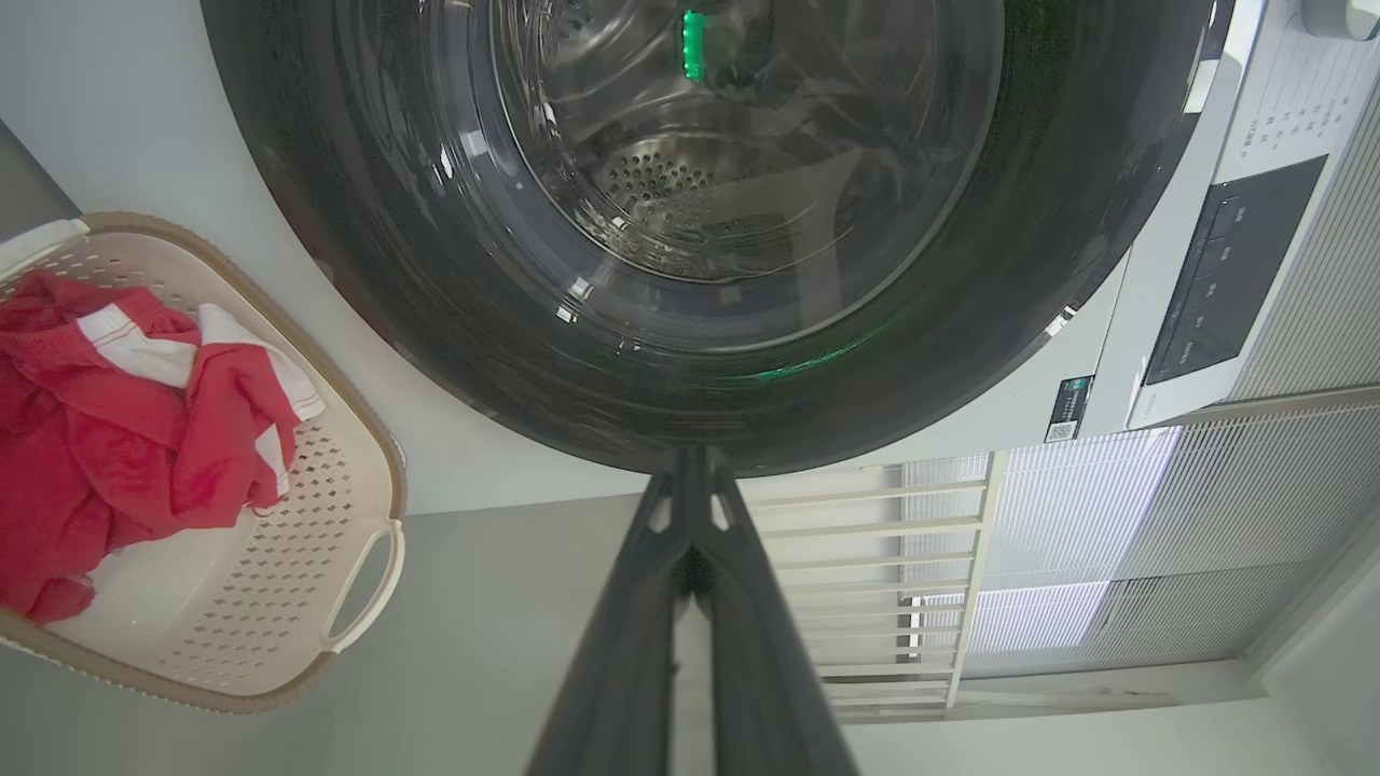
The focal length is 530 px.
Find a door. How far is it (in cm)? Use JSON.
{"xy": [691, 410], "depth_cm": 37.4}
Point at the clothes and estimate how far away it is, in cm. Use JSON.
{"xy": [97, 430], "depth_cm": 28.8}
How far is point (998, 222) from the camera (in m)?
0.28
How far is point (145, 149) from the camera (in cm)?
31.9
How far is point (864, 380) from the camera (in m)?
0.35
